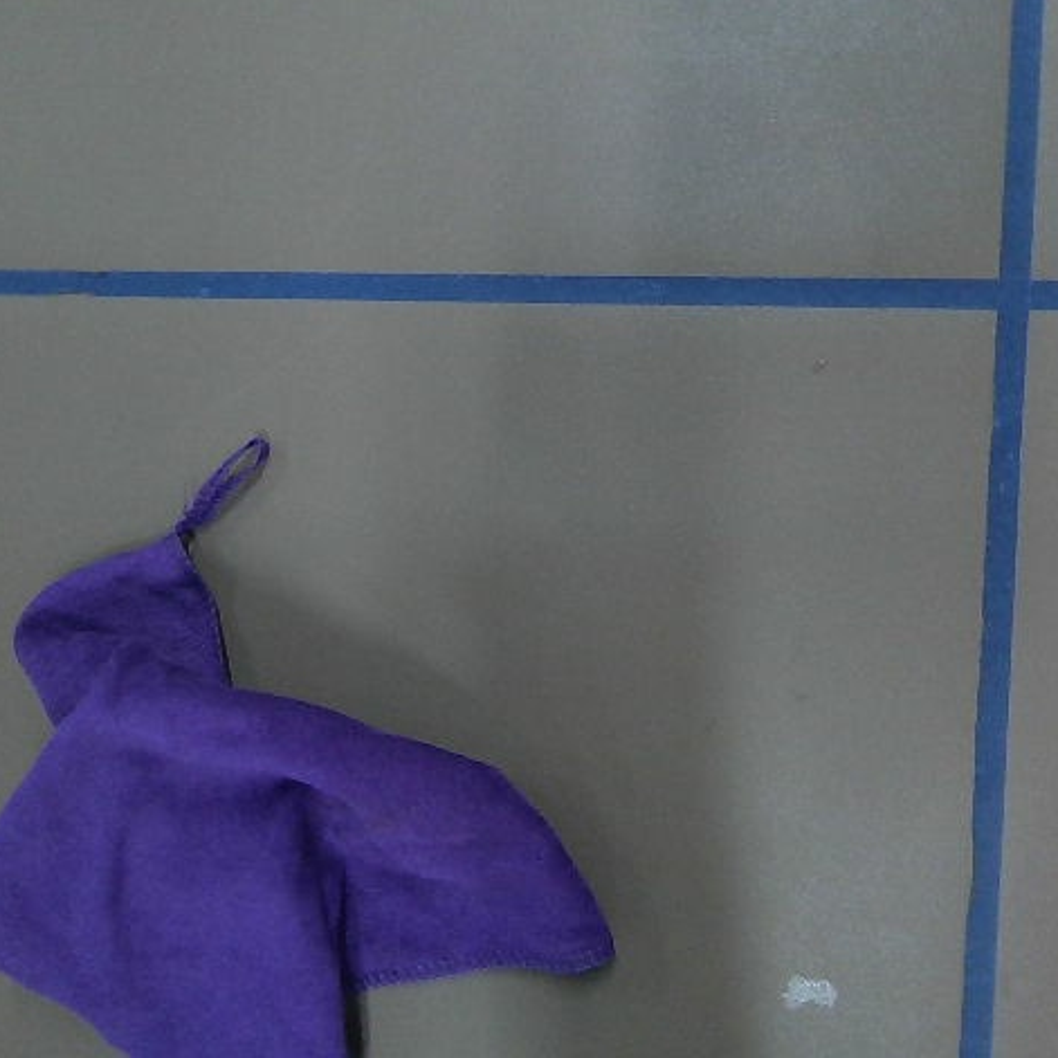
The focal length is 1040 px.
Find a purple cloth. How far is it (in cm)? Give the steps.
Pixel: (221, 856)
Edges: (35, 600), (343, 1014)
Apparent size = √((343 − 35)² + (1014 − 600)²) = 516 px
Physical size ≈ 18.8 cm
Distance from the camera = focal length × physical size ÷ apparent size = 1040 × 18.8 ÷ 516 = 37.9 cm
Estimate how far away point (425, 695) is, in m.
0.379
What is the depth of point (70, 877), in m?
0.341
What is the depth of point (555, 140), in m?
0.370
